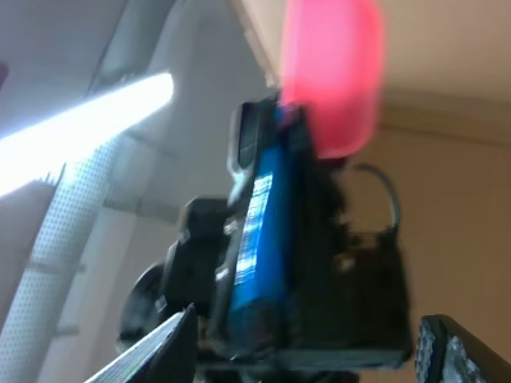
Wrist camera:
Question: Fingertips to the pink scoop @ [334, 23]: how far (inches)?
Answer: 4.4

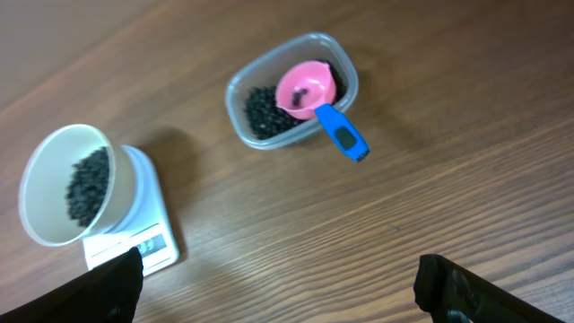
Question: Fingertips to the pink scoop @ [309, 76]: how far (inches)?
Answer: 12.7

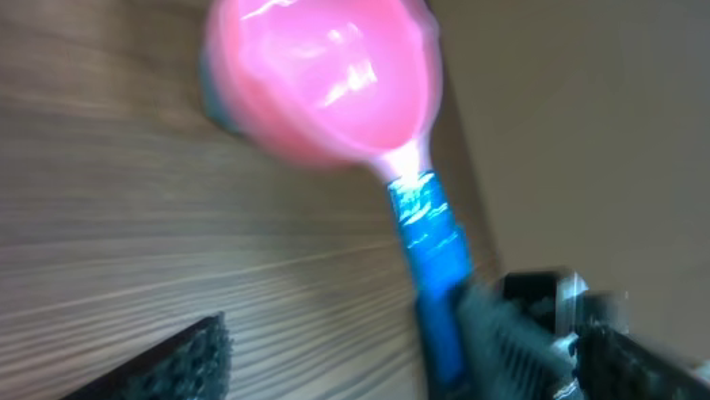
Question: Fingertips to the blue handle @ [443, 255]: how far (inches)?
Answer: 2.5

